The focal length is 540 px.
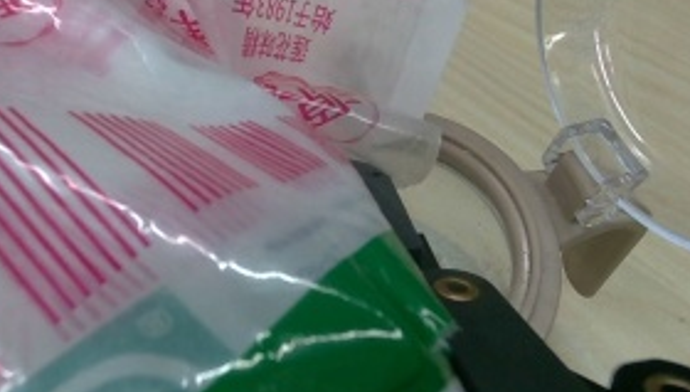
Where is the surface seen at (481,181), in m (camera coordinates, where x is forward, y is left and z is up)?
(0.131, -0.032, 0.004)

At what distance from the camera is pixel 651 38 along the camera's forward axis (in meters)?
0.273

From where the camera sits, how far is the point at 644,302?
8.28 inches

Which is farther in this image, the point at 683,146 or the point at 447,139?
the point at 683,146

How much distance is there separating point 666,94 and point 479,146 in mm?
177

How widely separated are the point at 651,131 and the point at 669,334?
90mm

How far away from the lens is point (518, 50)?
0.901 ft

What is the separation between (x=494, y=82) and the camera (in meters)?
0.265

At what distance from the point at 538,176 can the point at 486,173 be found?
0.013 meters

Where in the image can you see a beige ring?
[494,208]

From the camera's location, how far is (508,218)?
13.0cm

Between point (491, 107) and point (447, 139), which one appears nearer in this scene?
point (447, 139)

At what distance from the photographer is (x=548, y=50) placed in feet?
0.395

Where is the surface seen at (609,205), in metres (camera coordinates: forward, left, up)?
(0.122, -0.056, -0.002)

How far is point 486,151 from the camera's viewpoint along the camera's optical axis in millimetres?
132

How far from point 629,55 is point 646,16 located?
30 millimetres

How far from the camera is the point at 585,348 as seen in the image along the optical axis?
0.667 ft
